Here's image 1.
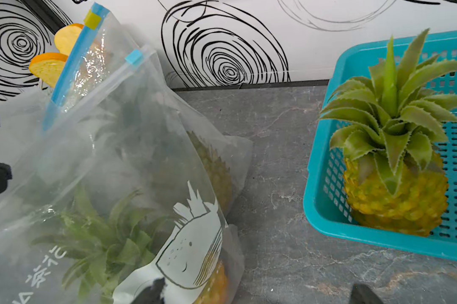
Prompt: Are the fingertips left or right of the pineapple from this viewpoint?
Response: left

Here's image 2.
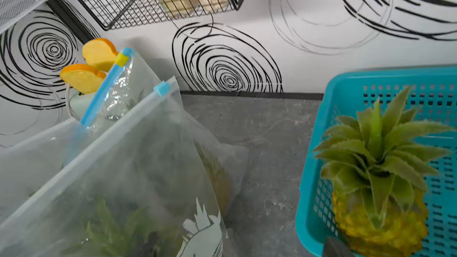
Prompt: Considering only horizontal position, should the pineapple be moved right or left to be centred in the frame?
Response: left

